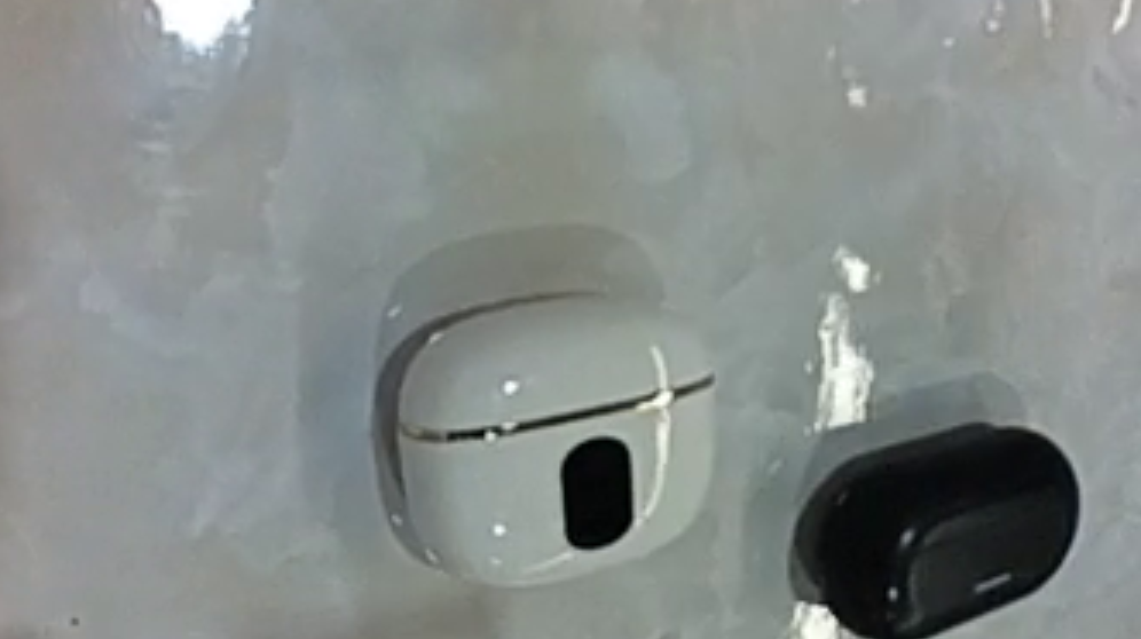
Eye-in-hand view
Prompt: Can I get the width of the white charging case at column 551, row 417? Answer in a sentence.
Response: Side to side, the width of the white charging case at column 551, row 417 is about 5.2 cm.

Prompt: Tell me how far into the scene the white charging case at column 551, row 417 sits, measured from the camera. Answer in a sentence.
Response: From the viewpoint of this photo, the white charging case at column 551, row 417 is 17.7 cm away.

